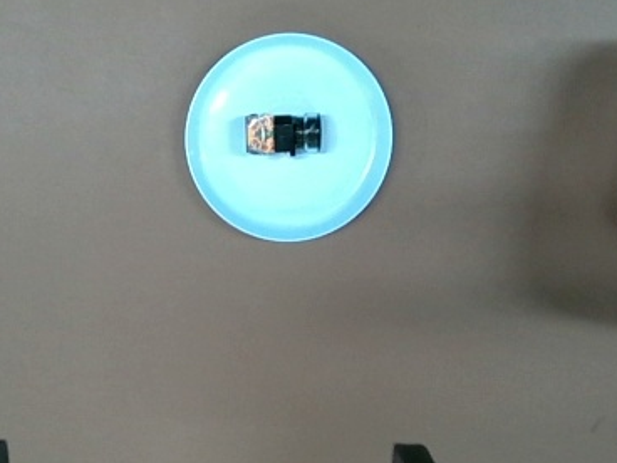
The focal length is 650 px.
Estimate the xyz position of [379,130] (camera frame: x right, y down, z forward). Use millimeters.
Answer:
(63, -91, 595)

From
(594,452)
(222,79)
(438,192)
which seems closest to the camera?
(222,79)

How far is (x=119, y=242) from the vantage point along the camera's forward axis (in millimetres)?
611

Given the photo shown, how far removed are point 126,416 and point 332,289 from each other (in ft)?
0.80

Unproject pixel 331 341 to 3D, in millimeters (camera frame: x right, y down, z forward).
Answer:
(21, 107, 637)

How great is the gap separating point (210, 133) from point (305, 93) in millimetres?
94

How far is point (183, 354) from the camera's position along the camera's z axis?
63.2cm

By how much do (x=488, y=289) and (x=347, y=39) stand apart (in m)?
0.27

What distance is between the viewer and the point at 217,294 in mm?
624

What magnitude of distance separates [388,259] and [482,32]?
0.727ft

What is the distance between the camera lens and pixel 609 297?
25.39 inches

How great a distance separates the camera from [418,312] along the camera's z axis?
2.091 feet

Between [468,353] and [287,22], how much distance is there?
0.36 metres

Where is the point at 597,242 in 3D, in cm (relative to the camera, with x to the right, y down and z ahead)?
(26.9, 1.0, 63.6)

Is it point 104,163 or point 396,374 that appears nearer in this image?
point 104,163

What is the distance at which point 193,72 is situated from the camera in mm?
592

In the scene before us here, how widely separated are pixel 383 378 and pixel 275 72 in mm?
310

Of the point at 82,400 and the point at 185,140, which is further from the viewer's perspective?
the point at 82,400

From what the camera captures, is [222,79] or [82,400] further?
[82,400]

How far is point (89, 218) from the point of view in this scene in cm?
60.6

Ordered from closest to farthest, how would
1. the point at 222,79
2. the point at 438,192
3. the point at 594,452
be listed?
the point at 222,79, the point at 438,192, the point at 594,452

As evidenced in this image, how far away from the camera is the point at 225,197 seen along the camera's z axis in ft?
1.98

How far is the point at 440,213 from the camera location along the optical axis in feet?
2.05
